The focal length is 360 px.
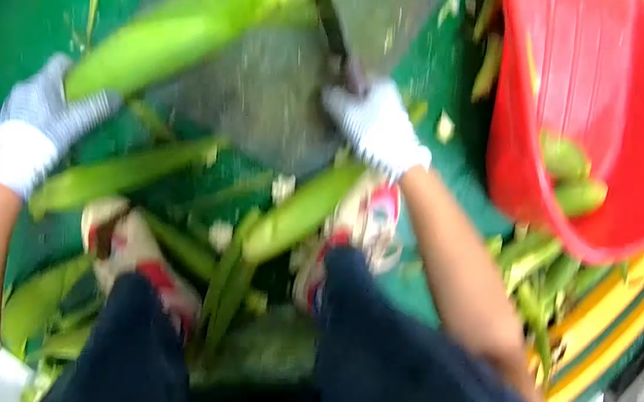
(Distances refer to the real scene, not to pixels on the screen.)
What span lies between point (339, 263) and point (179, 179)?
23.3 centimetres

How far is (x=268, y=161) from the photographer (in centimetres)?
44.6

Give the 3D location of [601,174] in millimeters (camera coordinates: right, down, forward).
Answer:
(623, -53, 622)

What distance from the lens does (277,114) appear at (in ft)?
1.400

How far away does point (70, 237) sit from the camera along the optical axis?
0.428 metres

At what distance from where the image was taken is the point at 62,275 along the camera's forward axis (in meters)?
0.381

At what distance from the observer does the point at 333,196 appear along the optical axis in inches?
18.29

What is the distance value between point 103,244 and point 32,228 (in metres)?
0.145

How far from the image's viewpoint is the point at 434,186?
32.7 cm

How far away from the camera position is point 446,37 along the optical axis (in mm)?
467

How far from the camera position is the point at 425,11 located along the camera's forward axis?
0.426m

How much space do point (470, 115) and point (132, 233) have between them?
0.520m

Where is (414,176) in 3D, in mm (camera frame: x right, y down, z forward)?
(88, -23, 335)

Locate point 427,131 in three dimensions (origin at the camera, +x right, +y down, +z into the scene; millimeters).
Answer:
(156, -101, 511)

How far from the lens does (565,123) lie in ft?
1.779

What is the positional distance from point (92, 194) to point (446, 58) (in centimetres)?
52.0
